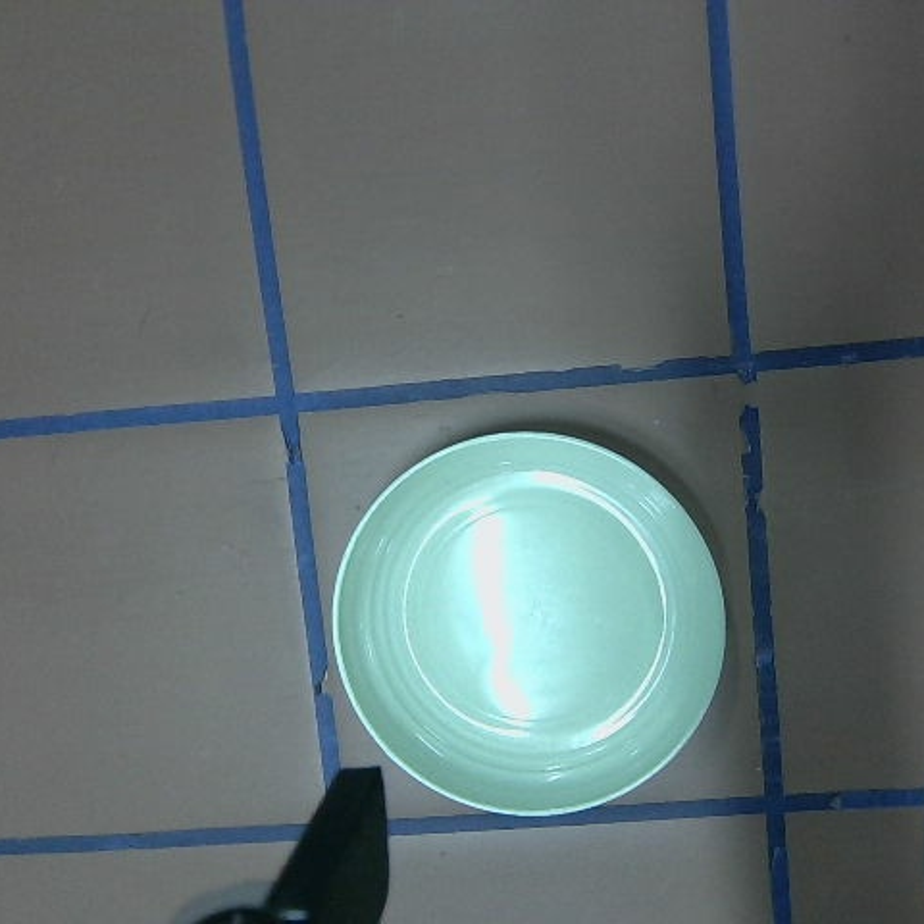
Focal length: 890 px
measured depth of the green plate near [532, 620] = 48.3 cm
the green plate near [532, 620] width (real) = 20.8 cm
